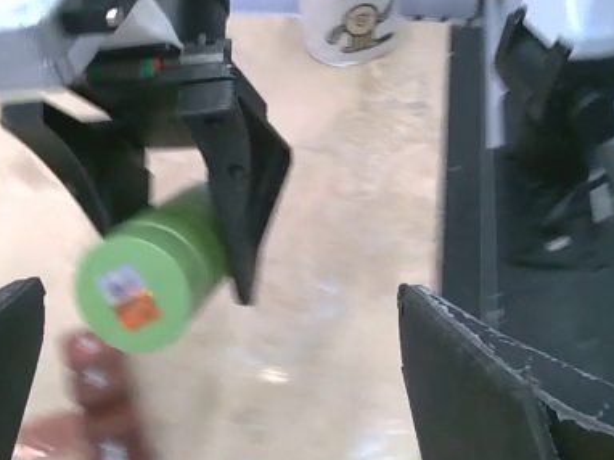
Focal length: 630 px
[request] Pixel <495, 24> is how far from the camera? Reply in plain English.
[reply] Measured from the camera, pixel <495, 24> is 69.5 cm away.
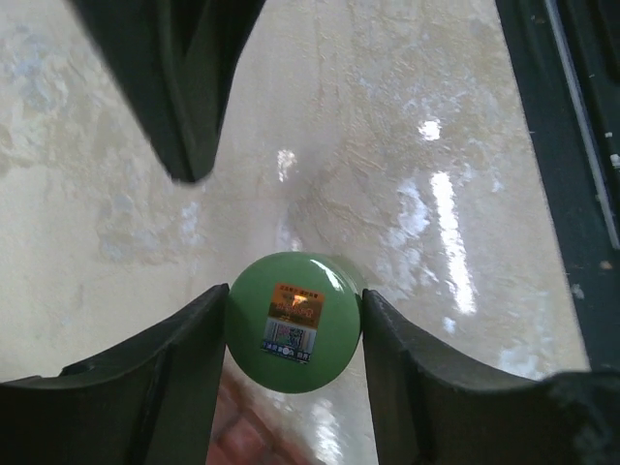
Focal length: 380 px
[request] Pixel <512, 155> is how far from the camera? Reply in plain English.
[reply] Measured from the camera, pixel <512, 155> is 23.4 cm away.
